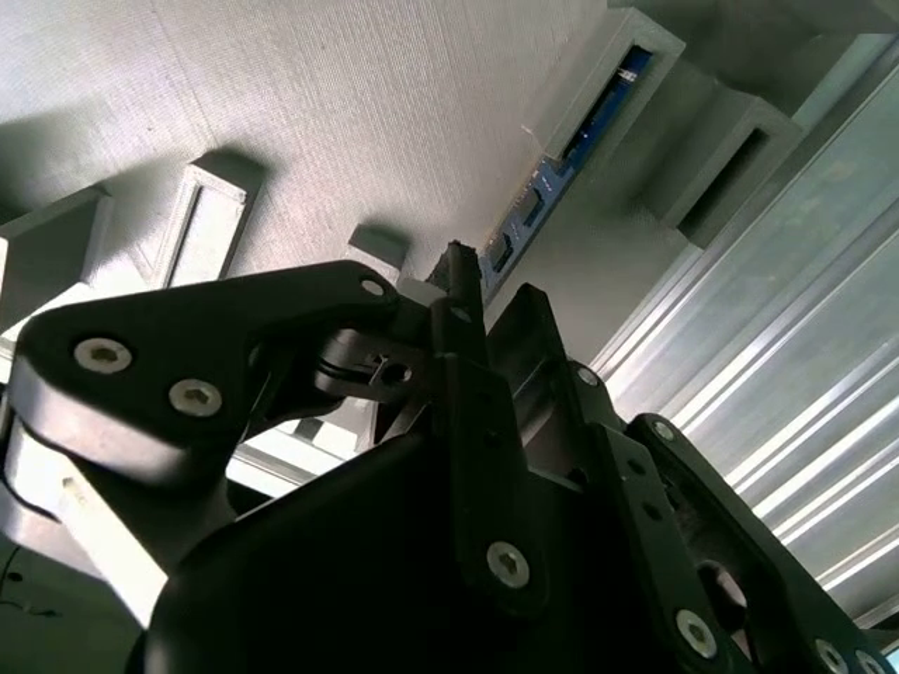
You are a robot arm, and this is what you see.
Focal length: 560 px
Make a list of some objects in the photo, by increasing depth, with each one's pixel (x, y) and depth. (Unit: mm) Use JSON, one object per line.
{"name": "gray rectangular block", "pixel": [728, 150], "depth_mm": 131}
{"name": "gray rectangular block", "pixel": [571, 91], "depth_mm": 132}
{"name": "blue circuit board", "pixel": [548, 181], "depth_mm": 143}
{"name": "gray rectangular block", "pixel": [42, 252], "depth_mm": 148}
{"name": "gray rectangular block", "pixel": [217, 194], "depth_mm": 153}
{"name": "gray rectangular block", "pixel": [382, 247], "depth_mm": 165}

